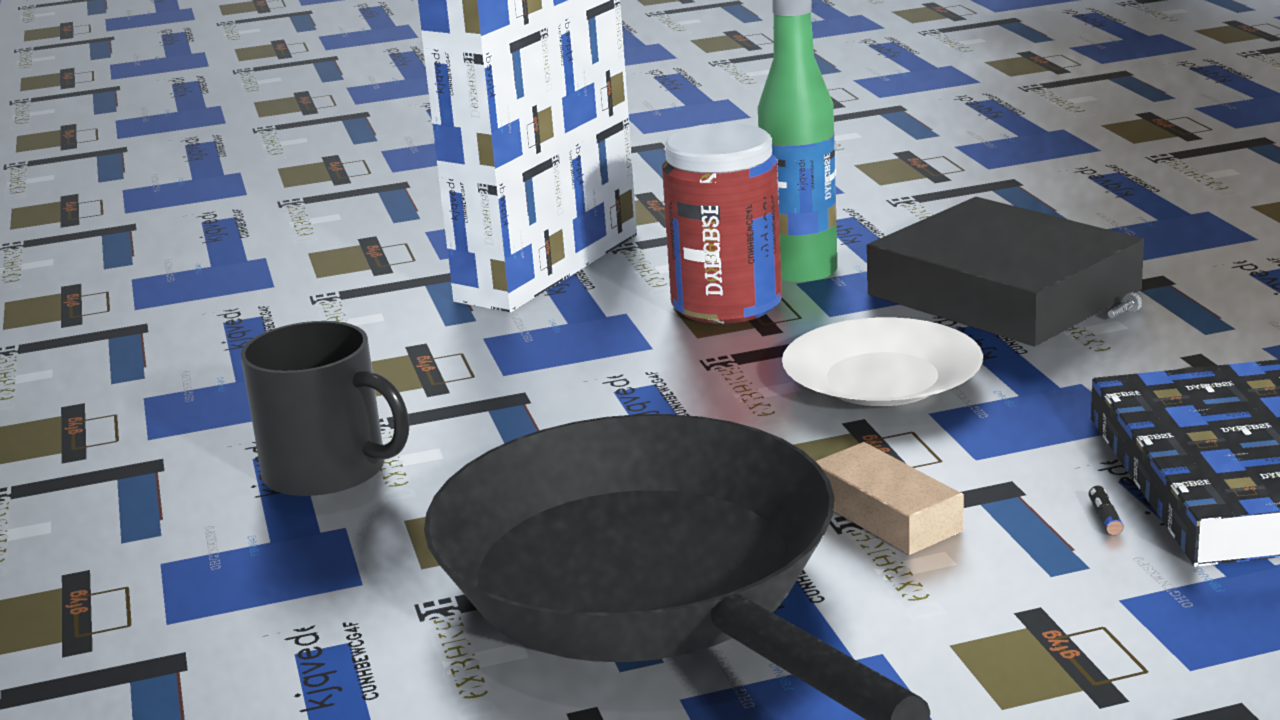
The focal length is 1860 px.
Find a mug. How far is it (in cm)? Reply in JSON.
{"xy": [318, 408], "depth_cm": 119.6}
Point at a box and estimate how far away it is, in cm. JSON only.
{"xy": [1005, 269], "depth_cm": 137.9}
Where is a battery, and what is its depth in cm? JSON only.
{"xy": [1105, 510], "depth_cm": 111.2}
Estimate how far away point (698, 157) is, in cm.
137.7
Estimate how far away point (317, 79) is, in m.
2.161
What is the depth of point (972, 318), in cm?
139.0
